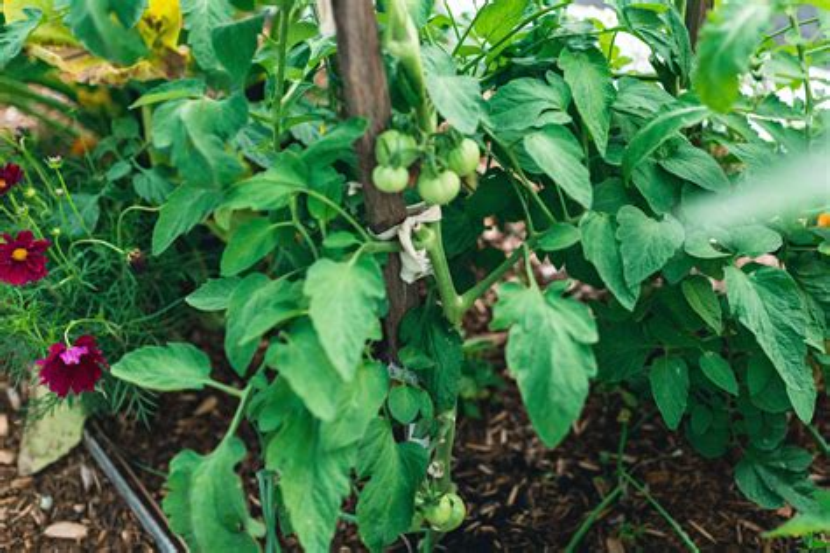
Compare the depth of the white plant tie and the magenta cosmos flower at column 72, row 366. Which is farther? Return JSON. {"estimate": "magenta cosmos flower"}
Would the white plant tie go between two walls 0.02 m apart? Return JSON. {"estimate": false}
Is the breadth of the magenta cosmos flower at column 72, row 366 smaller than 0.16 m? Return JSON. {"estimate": true}
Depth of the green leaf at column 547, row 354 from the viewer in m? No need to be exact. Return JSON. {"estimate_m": 1.1}
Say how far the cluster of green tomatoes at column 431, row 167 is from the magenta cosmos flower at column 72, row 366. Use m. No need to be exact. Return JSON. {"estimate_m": 0.5}
